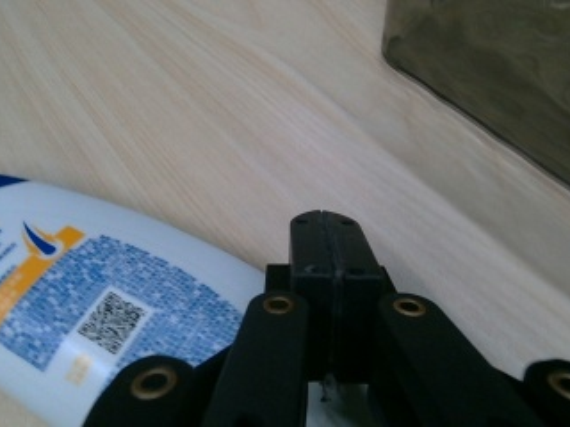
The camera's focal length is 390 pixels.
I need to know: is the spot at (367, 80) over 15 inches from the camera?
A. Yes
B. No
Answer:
B. No
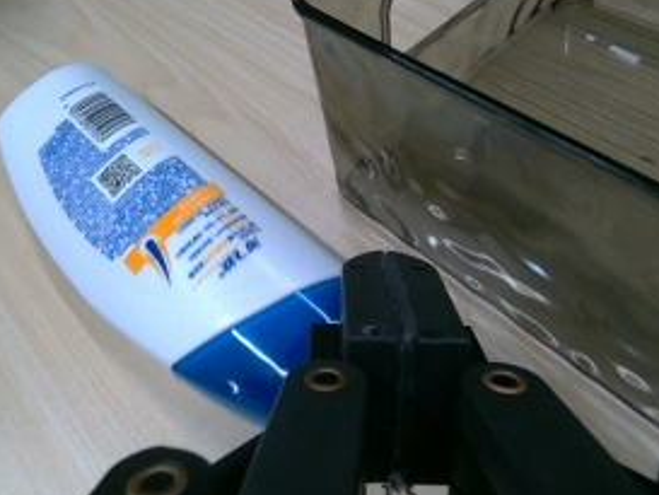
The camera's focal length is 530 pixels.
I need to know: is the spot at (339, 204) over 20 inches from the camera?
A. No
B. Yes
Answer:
A. No
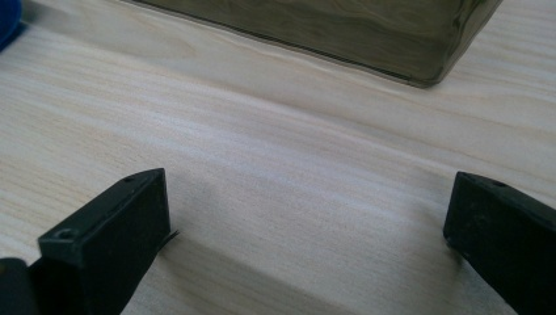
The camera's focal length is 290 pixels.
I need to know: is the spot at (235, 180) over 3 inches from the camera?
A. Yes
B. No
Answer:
A. Yes
